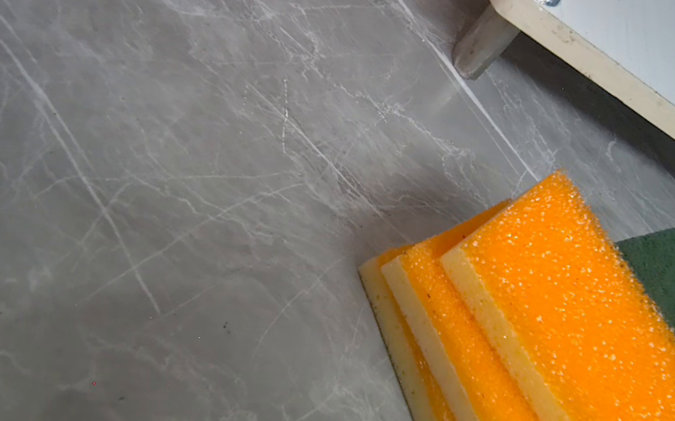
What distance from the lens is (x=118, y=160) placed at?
7.34 inches

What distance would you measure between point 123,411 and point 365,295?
4.00 inches

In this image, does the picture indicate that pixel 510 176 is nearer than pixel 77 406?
No

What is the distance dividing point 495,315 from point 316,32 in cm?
17.4

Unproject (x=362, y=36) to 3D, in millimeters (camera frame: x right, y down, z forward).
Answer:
(15, -96, 267)

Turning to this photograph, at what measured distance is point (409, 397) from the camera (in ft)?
0.62

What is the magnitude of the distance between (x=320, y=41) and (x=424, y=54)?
0.07m

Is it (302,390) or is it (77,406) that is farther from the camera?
(302,390)

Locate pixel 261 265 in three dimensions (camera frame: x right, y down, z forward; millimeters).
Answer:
(-31, 22, 191)

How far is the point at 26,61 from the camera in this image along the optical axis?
18.8 cm

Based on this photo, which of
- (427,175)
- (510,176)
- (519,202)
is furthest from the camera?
(510,176)

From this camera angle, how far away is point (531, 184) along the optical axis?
0.28 metres

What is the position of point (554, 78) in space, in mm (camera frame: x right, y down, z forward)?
(165, -93, 331)

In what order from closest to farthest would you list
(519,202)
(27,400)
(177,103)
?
(27,400) < (519,202) < (177,103)

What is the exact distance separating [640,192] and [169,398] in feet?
1.10

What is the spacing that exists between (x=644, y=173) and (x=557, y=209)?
0.707 feet

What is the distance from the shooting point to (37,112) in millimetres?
182

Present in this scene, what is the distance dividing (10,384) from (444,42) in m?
0.28

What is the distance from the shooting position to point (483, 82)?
296 mm

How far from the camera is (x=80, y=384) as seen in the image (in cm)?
15.3

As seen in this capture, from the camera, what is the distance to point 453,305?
0.547ft

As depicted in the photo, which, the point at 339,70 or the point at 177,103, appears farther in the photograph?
the point at 339,70

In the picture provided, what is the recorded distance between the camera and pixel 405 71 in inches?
10.65
